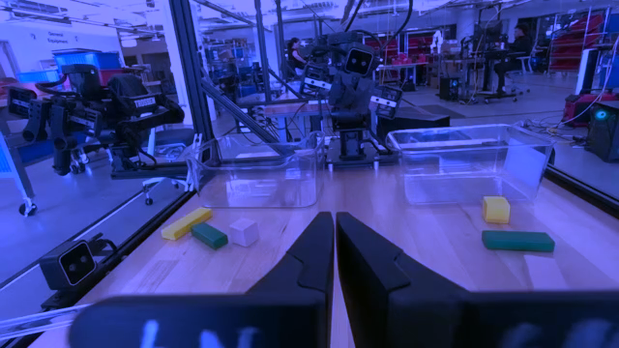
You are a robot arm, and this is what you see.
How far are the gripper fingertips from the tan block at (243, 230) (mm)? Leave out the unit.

359

